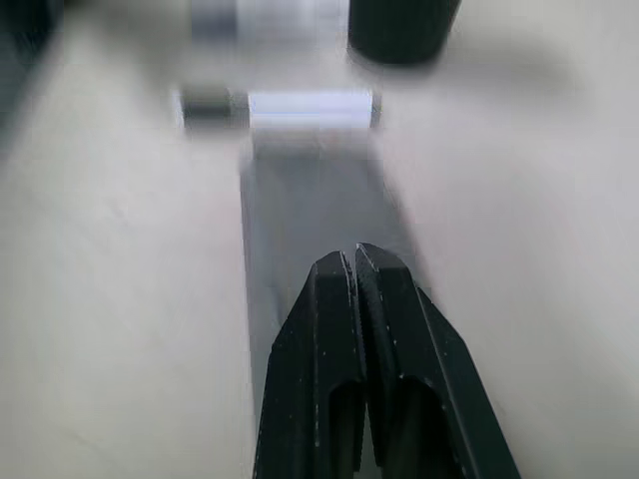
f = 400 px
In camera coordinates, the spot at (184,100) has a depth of 9 in.
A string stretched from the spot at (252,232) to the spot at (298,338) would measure 5 in.
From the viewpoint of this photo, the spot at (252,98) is 9 in away.
